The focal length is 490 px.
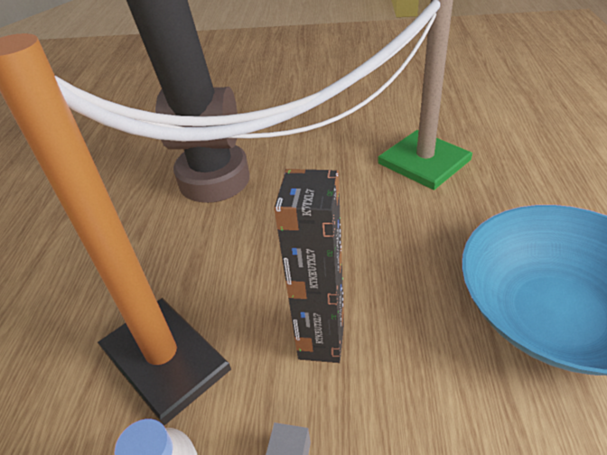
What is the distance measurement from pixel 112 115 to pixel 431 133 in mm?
397

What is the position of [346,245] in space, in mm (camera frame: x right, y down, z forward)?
(47, 19, 534)

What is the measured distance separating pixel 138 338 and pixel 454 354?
0.27 meters

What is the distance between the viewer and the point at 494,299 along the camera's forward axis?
45.2 centimetres

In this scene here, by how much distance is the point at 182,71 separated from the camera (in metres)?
0.49

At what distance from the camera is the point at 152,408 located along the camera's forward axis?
1.305ft

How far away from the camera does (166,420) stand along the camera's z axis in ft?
1.30

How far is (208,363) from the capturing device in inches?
16.63

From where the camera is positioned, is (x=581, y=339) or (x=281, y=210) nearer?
(x=281, y=210)

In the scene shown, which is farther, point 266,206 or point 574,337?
point 266,206

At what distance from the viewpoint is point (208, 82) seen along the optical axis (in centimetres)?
52.3

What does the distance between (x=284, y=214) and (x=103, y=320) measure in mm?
268

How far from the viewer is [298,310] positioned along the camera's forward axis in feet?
1.26

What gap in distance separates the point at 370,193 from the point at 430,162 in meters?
0.09

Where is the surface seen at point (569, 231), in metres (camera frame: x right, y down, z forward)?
(0.263, 0.004, 0.480)

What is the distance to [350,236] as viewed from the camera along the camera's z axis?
54.3 centimetres
